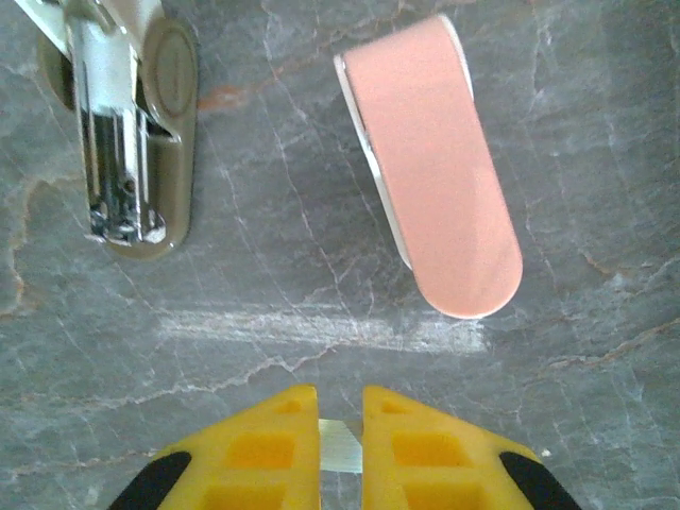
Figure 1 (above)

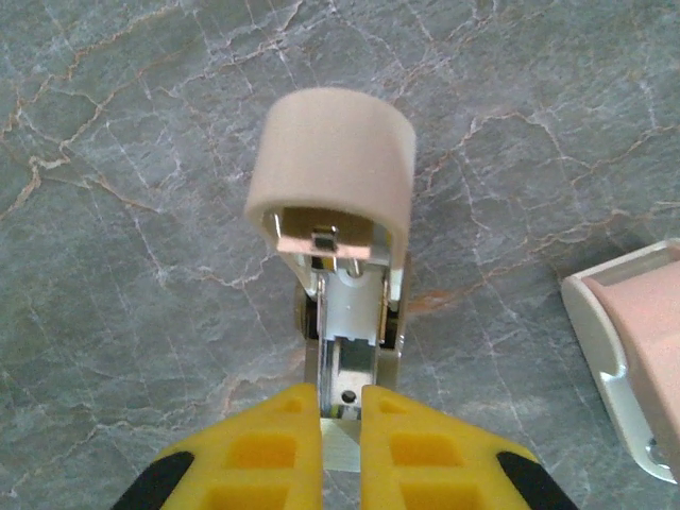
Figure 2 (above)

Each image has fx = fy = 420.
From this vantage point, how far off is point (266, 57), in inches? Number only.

4.6

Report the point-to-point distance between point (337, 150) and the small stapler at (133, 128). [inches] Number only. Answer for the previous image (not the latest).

2.1

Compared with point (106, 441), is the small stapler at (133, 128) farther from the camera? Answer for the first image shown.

No.

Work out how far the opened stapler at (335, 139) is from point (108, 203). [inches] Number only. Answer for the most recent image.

4.3

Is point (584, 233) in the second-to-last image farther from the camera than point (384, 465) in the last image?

Yes.

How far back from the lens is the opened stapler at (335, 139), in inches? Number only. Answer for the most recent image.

1.9

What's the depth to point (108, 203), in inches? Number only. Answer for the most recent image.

5.1

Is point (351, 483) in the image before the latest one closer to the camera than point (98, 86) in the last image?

No.

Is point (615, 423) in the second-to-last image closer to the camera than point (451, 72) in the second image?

No.

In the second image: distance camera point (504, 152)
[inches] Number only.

4.4

